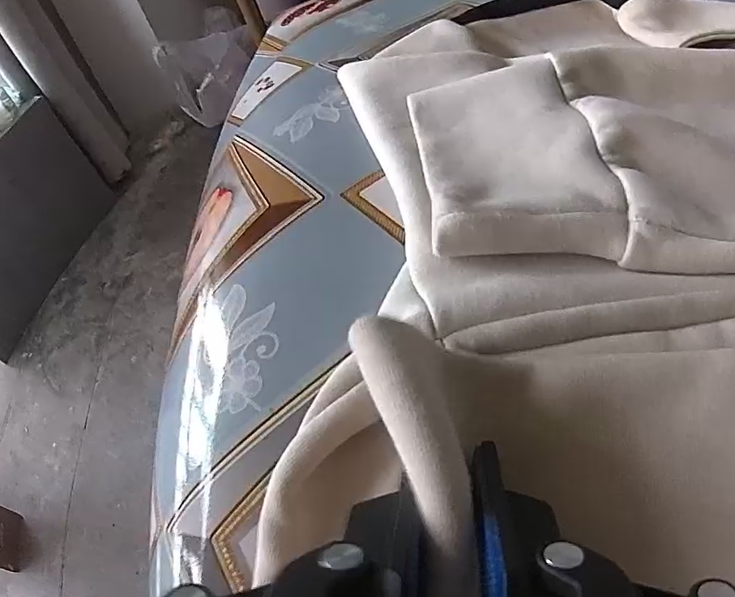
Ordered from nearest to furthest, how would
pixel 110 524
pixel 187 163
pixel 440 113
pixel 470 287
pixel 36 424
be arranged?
1. pixel 470 287
2. pixel 440 113
3. pixel 110 524
4. pixel 36 424
5. pixel 187 163

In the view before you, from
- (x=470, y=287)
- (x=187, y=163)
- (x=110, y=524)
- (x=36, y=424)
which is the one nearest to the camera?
(x=470, y=287)

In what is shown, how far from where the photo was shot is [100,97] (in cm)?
137.1

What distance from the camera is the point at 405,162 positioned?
0.200m

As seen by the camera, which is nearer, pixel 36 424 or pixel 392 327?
pixel 392 327

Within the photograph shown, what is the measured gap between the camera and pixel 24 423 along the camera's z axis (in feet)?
2.986

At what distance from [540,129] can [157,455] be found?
20.8 centimetres

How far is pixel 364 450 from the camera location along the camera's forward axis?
0.430 feet

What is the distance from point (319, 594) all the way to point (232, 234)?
197 mm

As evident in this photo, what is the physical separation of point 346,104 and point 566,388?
21.5 centimetres

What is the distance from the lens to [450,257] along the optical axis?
15.7cm

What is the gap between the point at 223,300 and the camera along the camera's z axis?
212 mm

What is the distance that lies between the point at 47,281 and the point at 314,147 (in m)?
1.211

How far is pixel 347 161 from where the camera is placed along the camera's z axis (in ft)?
0.784

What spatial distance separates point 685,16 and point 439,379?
0.843 feet

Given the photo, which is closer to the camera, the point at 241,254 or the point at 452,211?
the point at 452,211

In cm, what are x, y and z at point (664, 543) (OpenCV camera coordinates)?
(7.1, 6.0, 9.5)

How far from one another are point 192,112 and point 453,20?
1.237m

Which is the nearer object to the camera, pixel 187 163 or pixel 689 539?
pixel 689 539

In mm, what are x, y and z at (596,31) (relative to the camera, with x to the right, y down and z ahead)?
(132, -167, 248)

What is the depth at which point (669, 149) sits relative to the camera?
157 mm

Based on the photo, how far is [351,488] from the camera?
128 millimetres

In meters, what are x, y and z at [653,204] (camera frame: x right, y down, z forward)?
(0.092, -0.033, 0.142)
